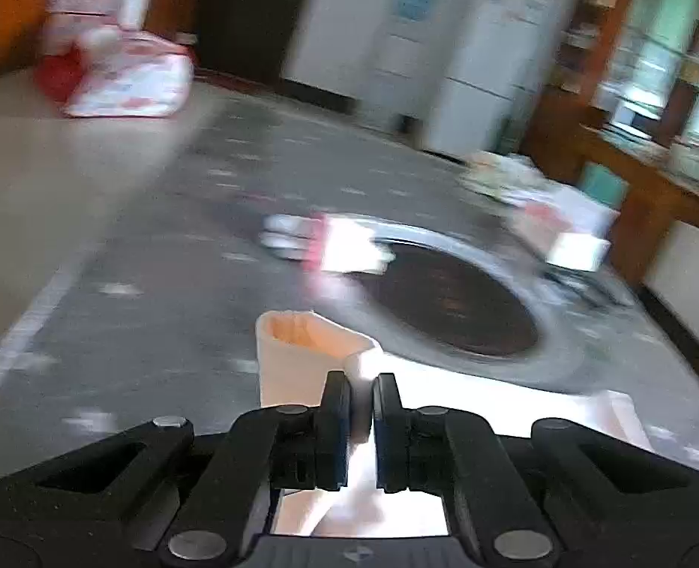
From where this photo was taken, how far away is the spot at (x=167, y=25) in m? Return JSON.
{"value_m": 3.54}

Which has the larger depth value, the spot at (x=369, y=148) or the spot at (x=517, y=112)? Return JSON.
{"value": "spot at (x=517, y=112)"}

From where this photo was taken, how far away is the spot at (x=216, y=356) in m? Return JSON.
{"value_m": 0.39}

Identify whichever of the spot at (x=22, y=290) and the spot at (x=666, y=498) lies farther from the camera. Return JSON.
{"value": "spot at (x=22, y=290)"}

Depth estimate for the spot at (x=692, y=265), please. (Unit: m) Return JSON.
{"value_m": 2.39}

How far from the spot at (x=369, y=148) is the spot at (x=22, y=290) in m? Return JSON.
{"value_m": 1.07}

